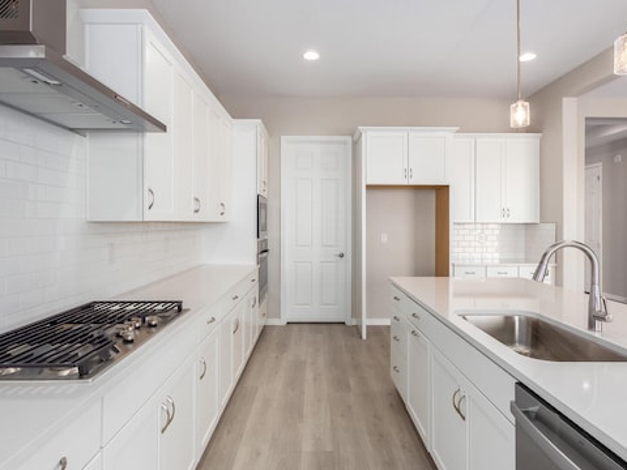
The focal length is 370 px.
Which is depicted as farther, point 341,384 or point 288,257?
point 288,257

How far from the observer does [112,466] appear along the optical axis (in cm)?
112

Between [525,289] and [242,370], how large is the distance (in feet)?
7.24

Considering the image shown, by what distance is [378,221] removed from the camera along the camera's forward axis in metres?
4.85

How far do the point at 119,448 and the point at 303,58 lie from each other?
3.48 m

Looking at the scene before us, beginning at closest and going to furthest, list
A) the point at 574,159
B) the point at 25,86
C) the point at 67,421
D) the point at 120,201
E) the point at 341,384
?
the point at 67,421 → the point at 25,86 → the point at 120,201 → the point at 341,384 → the point at 574,159

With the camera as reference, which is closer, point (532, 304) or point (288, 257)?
point (532, 304)

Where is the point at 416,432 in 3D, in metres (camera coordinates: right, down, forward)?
(0.65, 1.24, 2.38)

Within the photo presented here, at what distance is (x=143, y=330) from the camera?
151 centimetres

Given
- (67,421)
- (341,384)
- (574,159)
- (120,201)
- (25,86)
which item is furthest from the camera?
(574,159)

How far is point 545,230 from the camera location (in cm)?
439

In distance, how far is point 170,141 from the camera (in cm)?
222

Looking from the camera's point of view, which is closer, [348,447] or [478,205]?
[348,447]

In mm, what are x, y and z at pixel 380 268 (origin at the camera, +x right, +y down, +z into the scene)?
(884, 433, 4890)

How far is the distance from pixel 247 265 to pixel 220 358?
1684 mm

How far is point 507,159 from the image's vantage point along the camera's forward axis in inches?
178

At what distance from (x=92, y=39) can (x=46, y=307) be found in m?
1.30

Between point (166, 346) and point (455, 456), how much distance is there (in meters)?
1.29

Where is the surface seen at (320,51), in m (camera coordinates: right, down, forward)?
(0.07, -1.74, 3.51)

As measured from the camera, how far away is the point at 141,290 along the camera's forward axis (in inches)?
99.2

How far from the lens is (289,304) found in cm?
480

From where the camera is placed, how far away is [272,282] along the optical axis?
479cm

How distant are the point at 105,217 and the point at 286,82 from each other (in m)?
2.97
